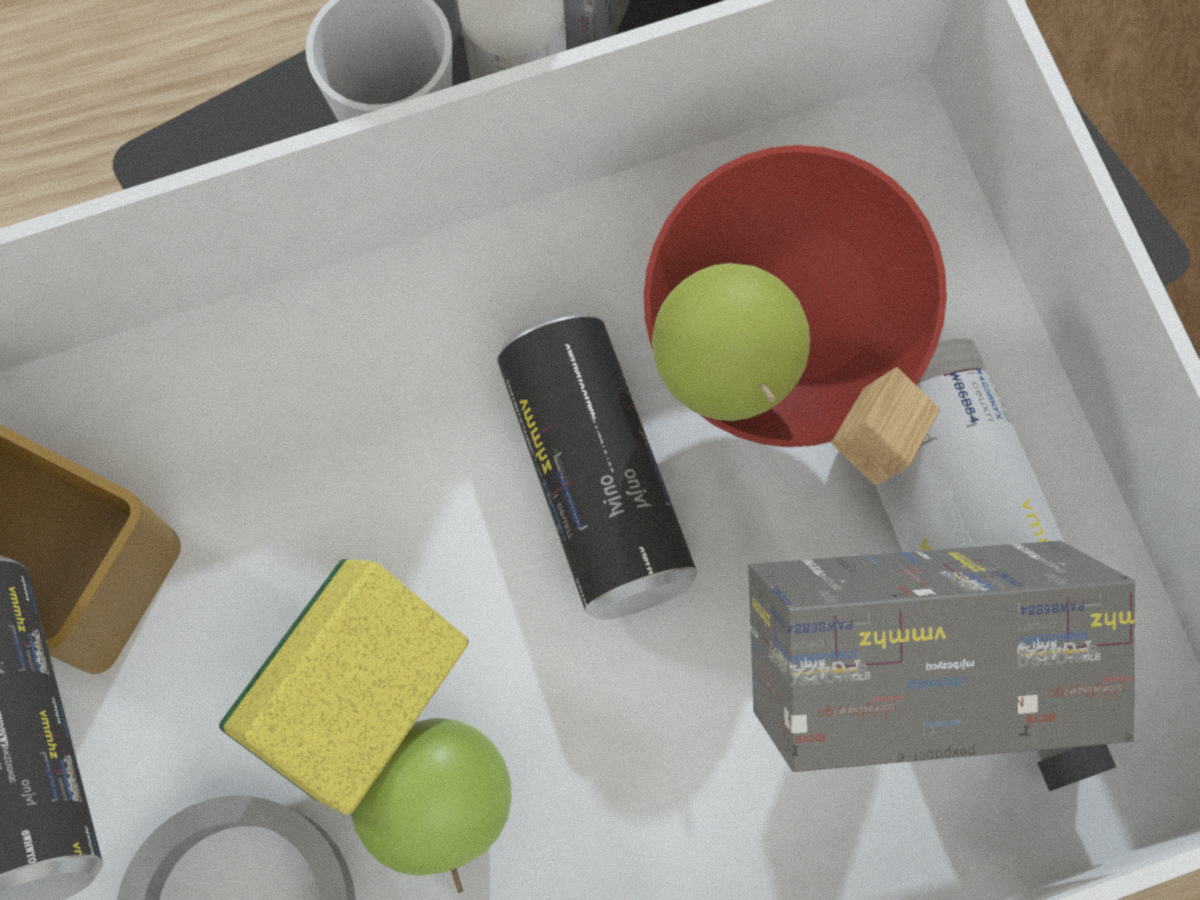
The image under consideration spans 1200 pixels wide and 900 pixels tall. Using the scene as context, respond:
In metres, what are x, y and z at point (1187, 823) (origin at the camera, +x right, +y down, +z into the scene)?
(0.260, 0.165, 0.710)

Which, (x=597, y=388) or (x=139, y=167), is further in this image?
(x=139, y=167)

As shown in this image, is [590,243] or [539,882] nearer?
[539,882]

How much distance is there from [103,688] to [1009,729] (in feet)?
1.321

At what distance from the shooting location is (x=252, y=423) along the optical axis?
76.8 cm

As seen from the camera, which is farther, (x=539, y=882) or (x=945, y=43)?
(x=945, y=43)

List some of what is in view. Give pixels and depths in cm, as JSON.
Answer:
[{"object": "box", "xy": [941, 654], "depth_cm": 58.8}, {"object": "sponge", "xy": [345, 684], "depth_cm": 64.3}]

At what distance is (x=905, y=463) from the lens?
2.112ft

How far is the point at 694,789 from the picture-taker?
0.716 metres

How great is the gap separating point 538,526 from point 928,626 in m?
0.225

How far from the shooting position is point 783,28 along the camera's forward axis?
72.4 cm

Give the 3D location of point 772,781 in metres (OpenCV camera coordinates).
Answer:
(0.077, 0.148, 0.717)

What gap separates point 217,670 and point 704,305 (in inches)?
11.09

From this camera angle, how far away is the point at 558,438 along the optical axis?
0.712 metres

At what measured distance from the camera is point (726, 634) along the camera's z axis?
2.415ft

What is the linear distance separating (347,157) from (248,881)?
321mm

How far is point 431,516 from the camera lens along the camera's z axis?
75.4cm

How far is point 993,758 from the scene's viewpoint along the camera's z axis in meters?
0.719
